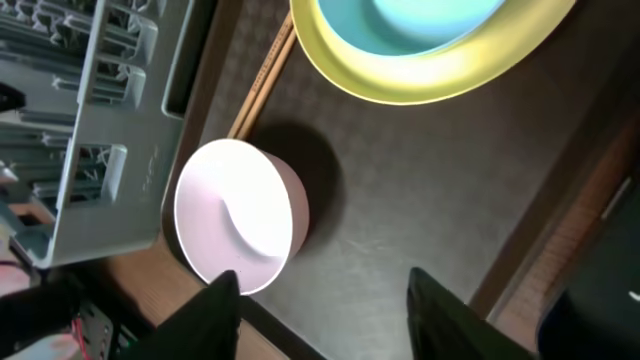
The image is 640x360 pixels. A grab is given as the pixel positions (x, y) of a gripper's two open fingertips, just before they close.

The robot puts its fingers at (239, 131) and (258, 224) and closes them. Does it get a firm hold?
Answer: Yes

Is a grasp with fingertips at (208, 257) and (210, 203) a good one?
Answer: No

